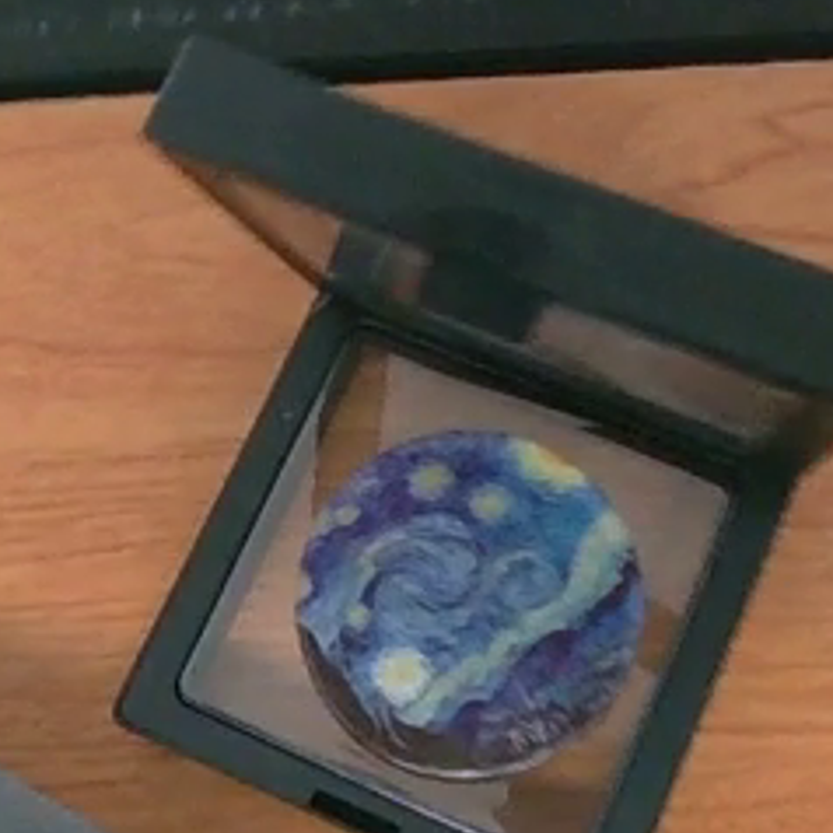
[request] Based on the photo, is the brooch too wide to grip with fingers that open to 9 cm?
[reply] No.
[request] can you tell me if the brooch is down or up from the open black case at x=505, y=197 in the picture?
[reply] Down.
[request] Imagine the robot picked up the open black case at x=505, y=197 and placed it at the brooch. Would it have moved the object closer to the camera or farther from the camera?
[reply] Farther.
